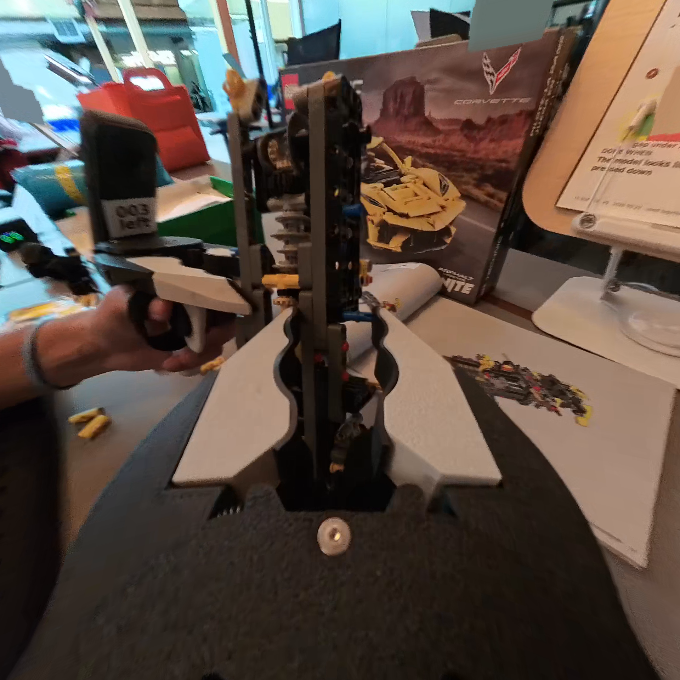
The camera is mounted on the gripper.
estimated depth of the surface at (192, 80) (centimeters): 488.5
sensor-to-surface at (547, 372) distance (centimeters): 29.8
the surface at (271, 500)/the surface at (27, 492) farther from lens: surface at (27, 492)
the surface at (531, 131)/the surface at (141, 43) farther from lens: surface at (141, 43)
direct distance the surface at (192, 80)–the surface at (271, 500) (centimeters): 704.9
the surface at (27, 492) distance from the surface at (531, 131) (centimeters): 53.7
